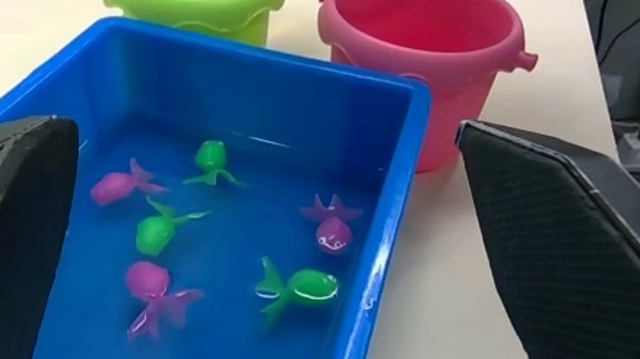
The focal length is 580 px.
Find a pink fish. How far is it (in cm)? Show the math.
Pixel: (117, 186)
Edge pixels: (93, 187), (150, 175)
Apparent span = sqrt((150 - 93)**2 + (187 - 175)**2) = 58 px
True span ~ 3.3 cm
Distance = focal length * true span / apparent span = 580 * 3.3 / 58 = 33.0 cm
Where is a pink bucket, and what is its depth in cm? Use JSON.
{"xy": [439, 31], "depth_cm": 37.2}
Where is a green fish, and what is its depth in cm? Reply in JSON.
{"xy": [157, 229], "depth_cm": 28.4}
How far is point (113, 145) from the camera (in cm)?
35.4
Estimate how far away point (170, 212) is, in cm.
30.6
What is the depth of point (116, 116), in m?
0.356
